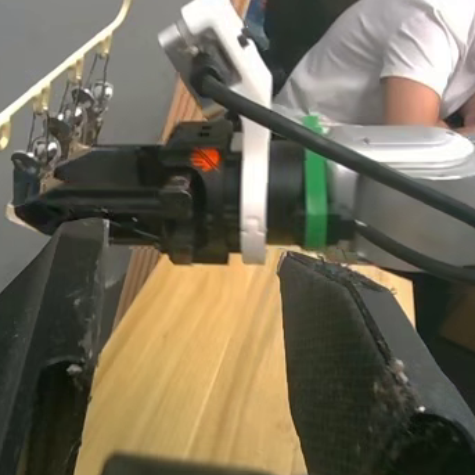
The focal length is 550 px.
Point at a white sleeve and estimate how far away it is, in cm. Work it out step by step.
Position in the image: (421, 50)
Endpoints: (390, 40), (456, 60)
Span in pixels = sqrt((456 - 390)**2 + (60 - 40)**2) = 69 px
True span ~ 11.2 cm
Distance = focal length * true span / span in pixels = 550 * 11.2 / 69 = 89.3 cm
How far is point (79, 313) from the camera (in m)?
0.072
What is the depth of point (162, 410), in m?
0.421
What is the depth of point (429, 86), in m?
0.896
